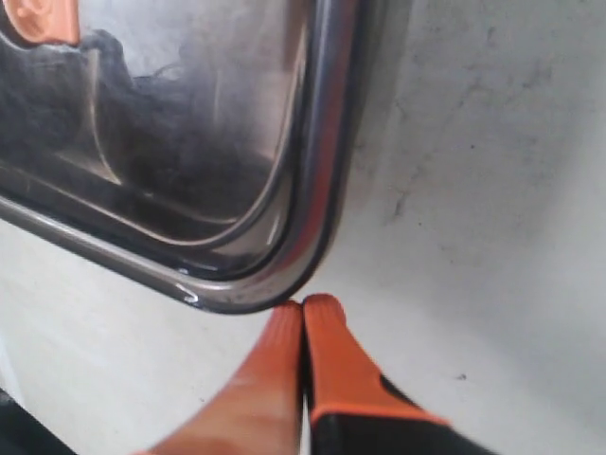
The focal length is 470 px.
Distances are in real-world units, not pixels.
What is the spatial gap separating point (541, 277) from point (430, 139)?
5.1 cm

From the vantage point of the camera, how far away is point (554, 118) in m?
0.127

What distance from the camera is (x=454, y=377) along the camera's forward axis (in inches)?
6.14

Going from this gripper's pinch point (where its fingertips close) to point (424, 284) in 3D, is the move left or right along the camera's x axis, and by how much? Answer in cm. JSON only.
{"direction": "right", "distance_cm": 3.9}

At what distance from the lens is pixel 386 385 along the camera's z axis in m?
0.077

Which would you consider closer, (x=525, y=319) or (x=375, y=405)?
(x=375, y=405)

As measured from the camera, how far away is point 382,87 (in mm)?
151

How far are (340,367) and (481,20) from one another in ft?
0.343

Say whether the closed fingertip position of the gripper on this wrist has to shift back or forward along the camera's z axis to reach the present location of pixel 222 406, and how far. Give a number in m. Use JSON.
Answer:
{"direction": "back", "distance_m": 0.048}

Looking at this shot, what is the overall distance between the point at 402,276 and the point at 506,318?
3.4 cm

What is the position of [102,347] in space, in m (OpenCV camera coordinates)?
(-0.113, 0.079, 0.269)

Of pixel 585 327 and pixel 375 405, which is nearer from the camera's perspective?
pixel 375 405

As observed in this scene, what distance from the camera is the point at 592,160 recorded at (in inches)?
4.89

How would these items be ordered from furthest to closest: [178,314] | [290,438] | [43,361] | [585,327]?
[43,361], [178,314], [585,327], [290,438]

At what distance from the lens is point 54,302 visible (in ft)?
0.949

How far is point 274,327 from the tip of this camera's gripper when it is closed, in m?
0.024

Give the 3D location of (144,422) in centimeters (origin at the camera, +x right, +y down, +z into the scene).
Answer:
(-8.6, 11.8, 25.9)

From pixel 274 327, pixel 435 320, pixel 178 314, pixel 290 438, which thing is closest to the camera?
pixel 290 438

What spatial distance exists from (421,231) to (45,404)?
29.4 centimetres

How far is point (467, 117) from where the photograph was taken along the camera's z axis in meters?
0.139

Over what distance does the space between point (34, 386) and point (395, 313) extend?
280 millimetres

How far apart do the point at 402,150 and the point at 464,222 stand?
30 millimetres

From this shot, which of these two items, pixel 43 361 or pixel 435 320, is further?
pixel 43 361

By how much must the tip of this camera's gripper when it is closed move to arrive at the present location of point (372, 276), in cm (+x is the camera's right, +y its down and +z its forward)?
(2.4, -0.9, 4.5)

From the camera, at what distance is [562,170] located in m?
0.128

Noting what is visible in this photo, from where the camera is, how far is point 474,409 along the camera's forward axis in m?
0.154

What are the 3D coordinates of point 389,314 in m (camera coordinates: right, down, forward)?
(0.031, 0.037, 0.165)
